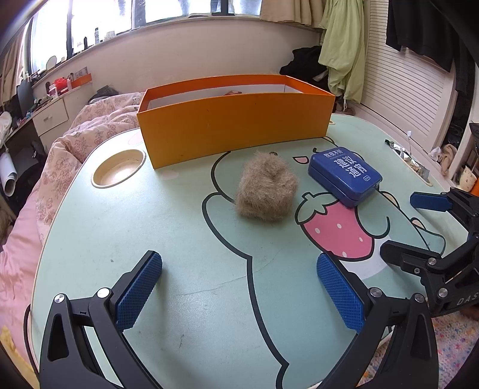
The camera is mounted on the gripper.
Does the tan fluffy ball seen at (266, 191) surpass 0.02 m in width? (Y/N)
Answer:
Y
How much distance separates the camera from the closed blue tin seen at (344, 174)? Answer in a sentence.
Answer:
It's about 0.147 m away.
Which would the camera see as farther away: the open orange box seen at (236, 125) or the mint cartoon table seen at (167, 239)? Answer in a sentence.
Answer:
That would be the open orange box.
